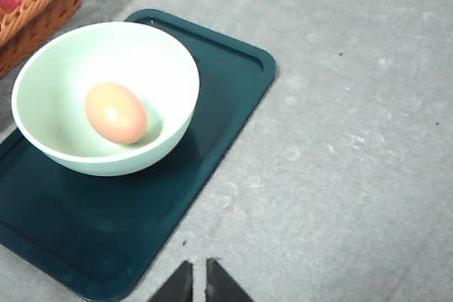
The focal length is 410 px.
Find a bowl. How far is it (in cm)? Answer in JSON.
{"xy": [137, 56], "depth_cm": 33.1}
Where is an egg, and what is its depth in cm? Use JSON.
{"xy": [115, 111], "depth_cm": 31.0}
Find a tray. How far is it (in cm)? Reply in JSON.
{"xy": [93, 231], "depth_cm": 30.0}
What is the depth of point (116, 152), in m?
0.328
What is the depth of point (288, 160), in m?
0.332
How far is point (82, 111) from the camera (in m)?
0.336
